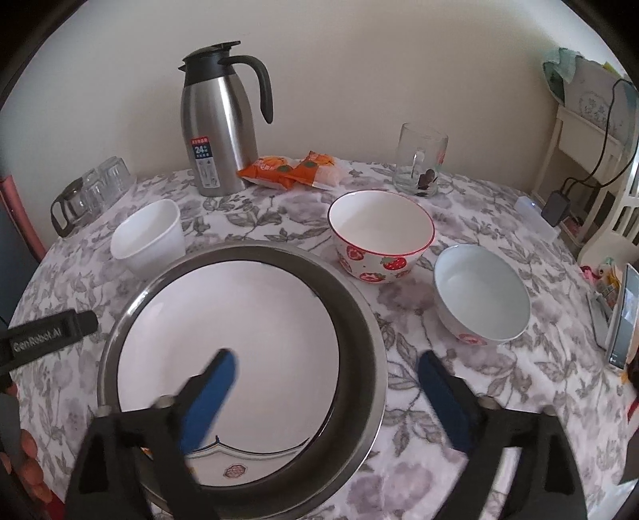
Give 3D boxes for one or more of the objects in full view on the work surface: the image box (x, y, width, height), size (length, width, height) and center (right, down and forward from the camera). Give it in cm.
1. strawberry print bowl: [434, 245, 97, 101]; [11.6, 11.2, 5.1]; [16.1, 4.0, 20.9] cm

